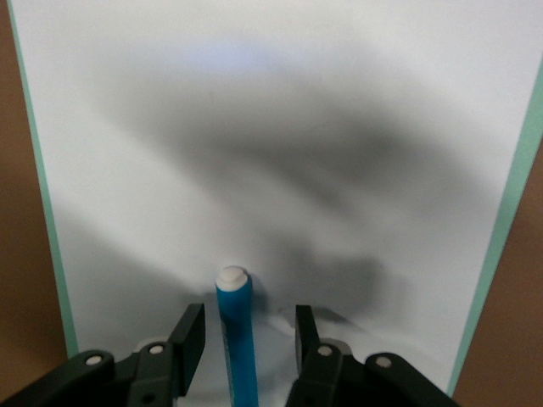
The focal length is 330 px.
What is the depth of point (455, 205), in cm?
14.0
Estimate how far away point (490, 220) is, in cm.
14.0
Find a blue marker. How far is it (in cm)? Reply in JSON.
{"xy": [236, 338], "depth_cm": 16.0}
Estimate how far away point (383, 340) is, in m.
0.166
